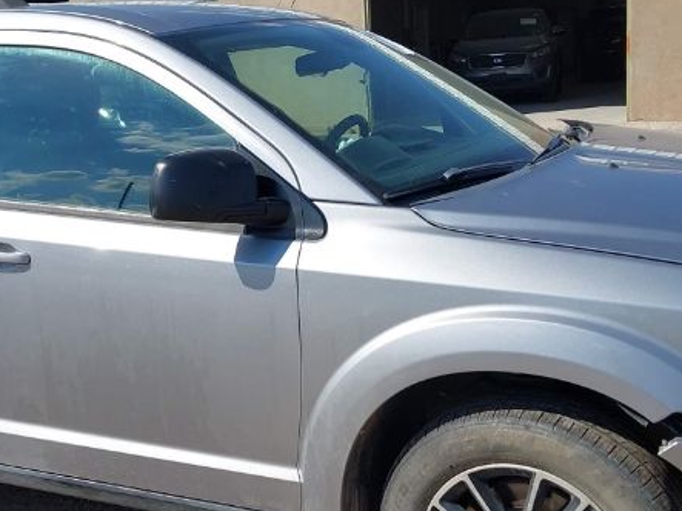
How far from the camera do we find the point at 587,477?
2.59 meters

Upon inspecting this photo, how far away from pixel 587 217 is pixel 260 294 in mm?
879

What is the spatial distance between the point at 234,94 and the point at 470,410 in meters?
1.13

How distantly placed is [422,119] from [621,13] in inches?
897

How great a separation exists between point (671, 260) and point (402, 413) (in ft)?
2.72

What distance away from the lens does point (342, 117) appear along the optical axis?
3.29m

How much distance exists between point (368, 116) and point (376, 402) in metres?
1.06

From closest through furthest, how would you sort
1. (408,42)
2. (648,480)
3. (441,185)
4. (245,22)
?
(648,480) → (441,185) → (245,22) → (408,42)

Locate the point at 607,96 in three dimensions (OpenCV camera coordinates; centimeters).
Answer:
(503, -301, 2057)

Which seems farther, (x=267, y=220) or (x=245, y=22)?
(x=245, y=22)

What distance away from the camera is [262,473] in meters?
3.00

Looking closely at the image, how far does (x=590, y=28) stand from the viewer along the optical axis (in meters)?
25.2

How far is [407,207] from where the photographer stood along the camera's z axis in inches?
113

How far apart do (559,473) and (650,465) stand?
21cm

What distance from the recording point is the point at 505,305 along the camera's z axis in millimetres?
2607

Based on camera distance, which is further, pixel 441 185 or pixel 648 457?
pixel 441 185

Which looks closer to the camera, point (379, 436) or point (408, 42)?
point (379, 436)

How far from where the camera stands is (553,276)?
259 cm

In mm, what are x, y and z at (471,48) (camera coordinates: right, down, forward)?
(2369, -3765, 19655)

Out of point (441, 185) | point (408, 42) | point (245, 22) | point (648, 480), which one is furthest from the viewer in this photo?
point (408, 42)

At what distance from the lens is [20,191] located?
3.30m

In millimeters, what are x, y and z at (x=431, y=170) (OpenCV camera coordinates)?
(266, -251, 3155)

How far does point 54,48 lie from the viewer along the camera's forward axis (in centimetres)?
332
